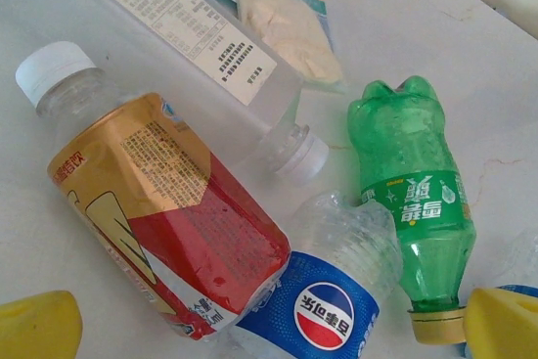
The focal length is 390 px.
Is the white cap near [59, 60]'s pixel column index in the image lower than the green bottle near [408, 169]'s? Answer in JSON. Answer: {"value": "yes"}
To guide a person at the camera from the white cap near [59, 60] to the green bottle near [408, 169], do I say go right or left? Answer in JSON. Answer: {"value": "right"}
